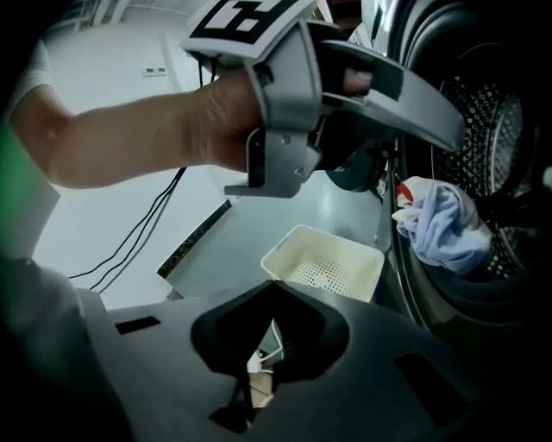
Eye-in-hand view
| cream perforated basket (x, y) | (323,262) |
